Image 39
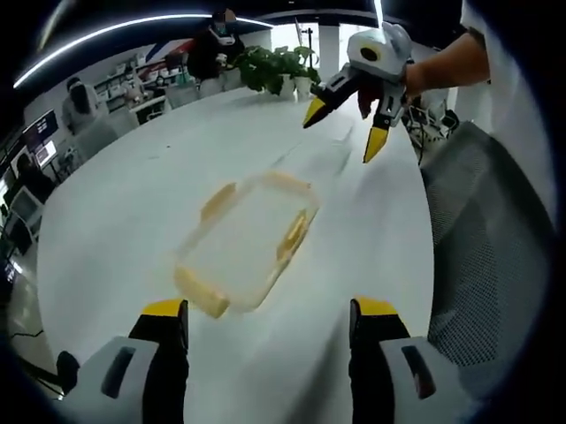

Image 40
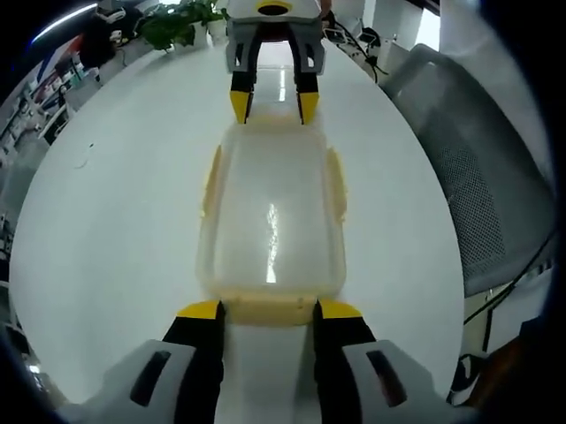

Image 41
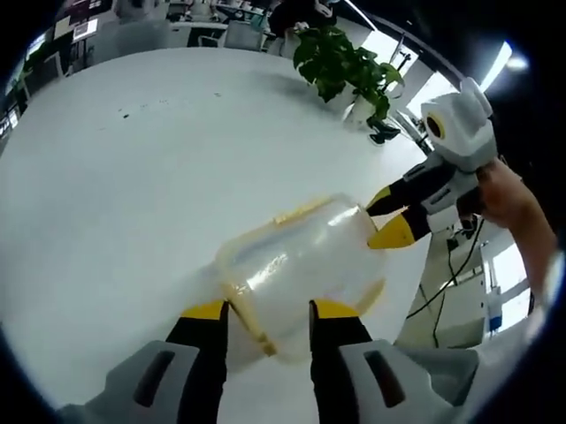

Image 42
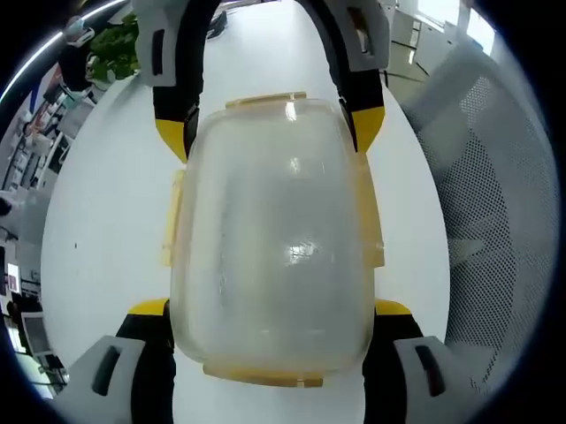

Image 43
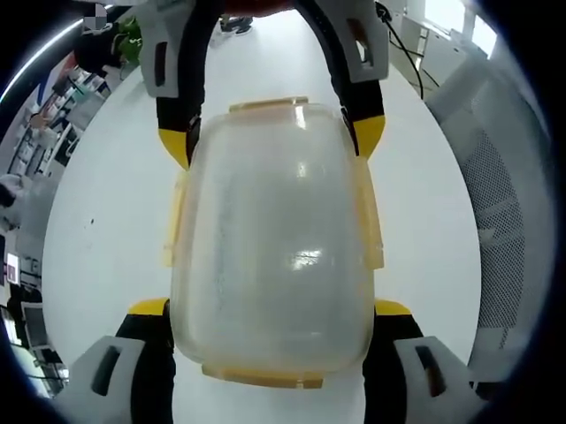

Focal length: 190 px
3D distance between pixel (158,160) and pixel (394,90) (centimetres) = 40.0
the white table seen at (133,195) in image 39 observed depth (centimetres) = 28.3
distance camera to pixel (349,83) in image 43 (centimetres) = 7.1
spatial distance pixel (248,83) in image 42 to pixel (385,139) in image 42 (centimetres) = 22.3
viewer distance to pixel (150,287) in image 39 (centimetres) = 16.1
